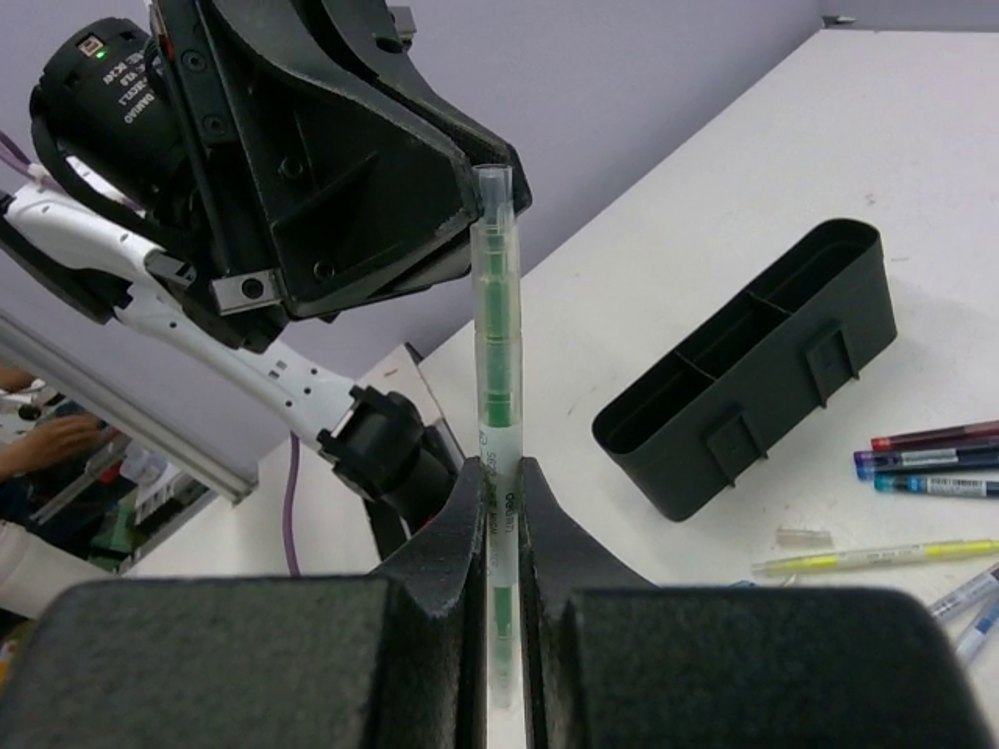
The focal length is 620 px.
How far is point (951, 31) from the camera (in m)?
0.672
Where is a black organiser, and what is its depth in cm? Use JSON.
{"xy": [750, 367], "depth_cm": 41.1}
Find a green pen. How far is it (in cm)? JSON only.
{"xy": [495, 312], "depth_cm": 12.6}
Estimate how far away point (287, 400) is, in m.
0.510
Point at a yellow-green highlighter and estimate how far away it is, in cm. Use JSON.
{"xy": [874, 556], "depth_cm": 37.5}
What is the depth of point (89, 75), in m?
0.220
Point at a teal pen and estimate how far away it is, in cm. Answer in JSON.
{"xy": [945, 486], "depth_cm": 37.7}
